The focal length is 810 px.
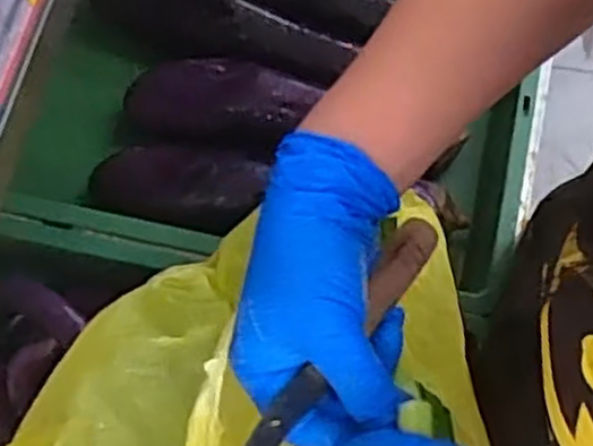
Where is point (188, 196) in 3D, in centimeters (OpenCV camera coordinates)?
(-8.2, -2.0, 62.8)

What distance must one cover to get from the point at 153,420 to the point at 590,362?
11.58 inches

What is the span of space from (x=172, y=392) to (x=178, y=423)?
0.02 m

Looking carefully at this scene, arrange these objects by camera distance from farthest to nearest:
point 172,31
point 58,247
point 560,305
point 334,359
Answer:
1. point 172,31
2. point 58,247
3. point 334,359
4. point 560,305

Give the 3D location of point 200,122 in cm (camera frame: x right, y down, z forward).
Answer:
(-7.5, -7.9, 65.4)

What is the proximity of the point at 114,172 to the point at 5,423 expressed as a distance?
0.20m

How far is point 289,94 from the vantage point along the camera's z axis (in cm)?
65.5

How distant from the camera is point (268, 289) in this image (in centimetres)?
34.6

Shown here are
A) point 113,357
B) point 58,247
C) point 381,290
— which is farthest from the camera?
point 58,247

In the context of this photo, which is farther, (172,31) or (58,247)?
(172,31)

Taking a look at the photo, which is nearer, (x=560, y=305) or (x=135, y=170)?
(x=560, y=305)

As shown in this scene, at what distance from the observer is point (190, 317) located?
20.30 inches

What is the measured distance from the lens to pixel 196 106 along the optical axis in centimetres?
65.6

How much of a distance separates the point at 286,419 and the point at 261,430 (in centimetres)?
1.2

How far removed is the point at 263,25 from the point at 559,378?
470mm

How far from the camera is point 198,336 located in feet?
1.67

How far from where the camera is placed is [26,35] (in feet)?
0.98

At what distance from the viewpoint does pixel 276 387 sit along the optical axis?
35.7 centimetres

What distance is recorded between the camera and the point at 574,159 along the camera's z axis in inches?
24.09

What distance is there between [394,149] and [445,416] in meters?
0.14

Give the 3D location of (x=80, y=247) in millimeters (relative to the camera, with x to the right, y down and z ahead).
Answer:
(-156, 18, 605)

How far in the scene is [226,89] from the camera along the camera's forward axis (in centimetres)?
66.1

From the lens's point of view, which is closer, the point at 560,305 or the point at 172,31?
the point at 560,305
